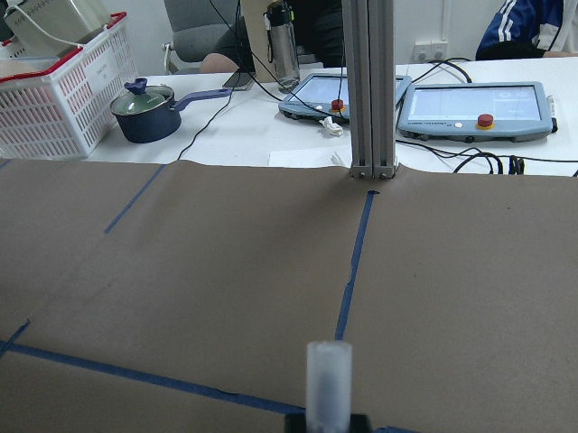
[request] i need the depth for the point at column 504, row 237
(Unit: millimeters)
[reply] Approx. 527 mm
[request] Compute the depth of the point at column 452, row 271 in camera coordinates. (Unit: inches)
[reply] Approx. 19.6 in
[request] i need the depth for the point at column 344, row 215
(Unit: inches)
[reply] Approx. 23.9 in
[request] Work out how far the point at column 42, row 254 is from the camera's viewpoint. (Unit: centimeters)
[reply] Approx. 64.7 cm
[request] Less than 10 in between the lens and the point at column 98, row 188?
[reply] No
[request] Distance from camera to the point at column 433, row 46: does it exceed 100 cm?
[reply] Yes
